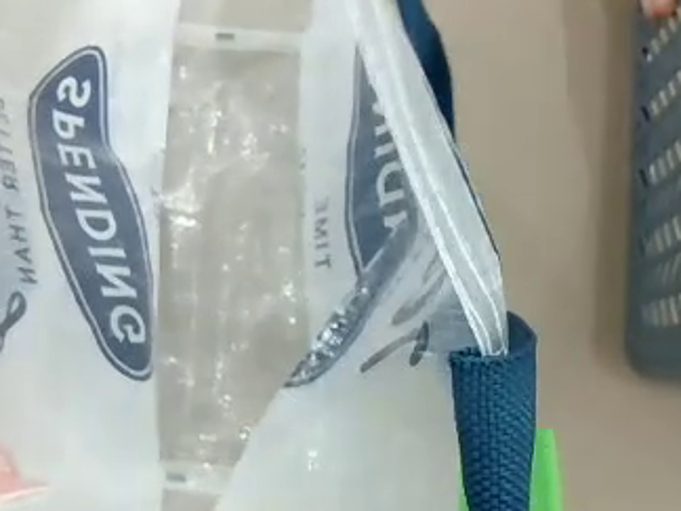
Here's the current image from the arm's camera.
- depth of the surface at x=614, y=152
Answer in centimeters. Roughly is fine.
- 38 centimetres
- Find the depth of the surface at x=673, y=181. Answer in centimeters. Roughly is fine.
- 29 centimetres
- How far are the surface at x=673, y=181 and the surface at x=614, y=152 from each other? Answer in centimeters. Roughly is fine.
- 9 centimetres
